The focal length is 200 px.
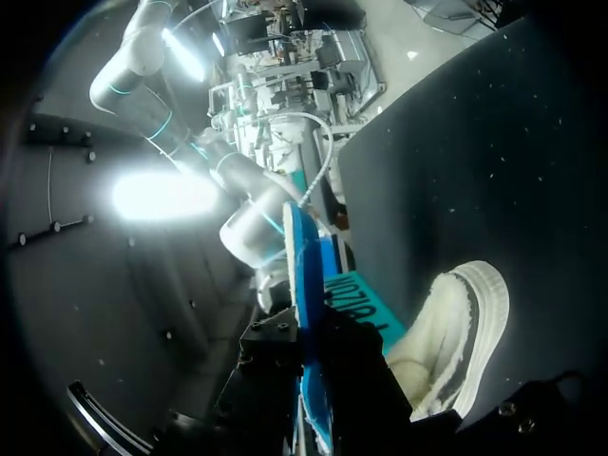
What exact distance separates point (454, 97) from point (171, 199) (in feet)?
10.623

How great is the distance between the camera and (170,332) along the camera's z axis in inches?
87.87

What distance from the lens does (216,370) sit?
2.554 metres

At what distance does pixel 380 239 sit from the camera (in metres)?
0.401

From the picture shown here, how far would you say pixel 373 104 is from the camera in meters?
1.551

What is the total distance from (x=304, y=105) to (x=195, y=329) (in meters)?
4.300

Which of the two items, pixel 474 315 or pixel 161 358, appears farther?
pixel 161 358

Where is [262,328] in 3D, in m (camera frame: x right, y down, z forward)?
(-0.022, 0.043, 0.083)

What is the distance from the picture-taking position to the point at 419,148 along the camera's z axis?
0.646ft

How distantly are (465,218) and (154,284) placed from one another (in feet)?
10.464

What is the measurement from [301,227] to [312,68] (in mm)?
2092

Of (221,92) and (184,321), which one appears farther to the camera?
(184,321)

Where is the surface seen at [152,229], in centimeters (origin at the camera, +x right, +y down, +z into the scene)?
(-230.9, -7.7, 227.3)

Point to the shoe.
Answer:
(455, 343)

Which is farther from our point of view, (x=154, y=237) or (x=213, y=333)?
(x=213, y=333)

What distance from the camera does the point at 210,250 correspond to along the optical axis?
14.262ft

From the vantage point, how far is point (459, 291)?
11.7 centimetres

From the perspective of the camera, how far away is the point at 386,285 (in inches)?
16.06
